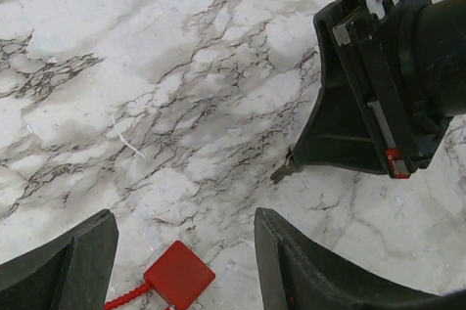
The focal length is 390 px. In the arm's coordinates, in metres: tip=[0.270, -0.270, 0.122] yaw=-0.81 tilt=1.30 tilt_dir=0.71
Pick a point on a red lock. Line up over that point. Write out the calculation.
Red lock: at (180, 277)
Spot straight below the gripper: (162, 261)
Offset right in the picture ≈ 0.011 m
Offset up in the picture ≈ -0.009 m
Picture right, in the arm's axes = (cos(yaw), sin(yaw)) = (cos(-0.81), sin(-0.81)) = (0.689, -0.724)
Picture up, in the arm's axes = (-sin(yaw), cos(yaw)) = (0.724, 0.689)
Move = offset right * picture right + offset up * picture up = 0.011 * (0.689, -0.724) + (-0.009) * (0.724, 0.689) = (0.001, -0.014) m
Goal = tip + move = (0.270, -0.270) + (0.001, -0.014) = (0.271, -0.284) m
Distance to move = sqrt(0.001^2 + (-0.014)^2) = 0.014 m
Lined up to begin with (within 0.02 m)? 0.014 < 0.02, so yes
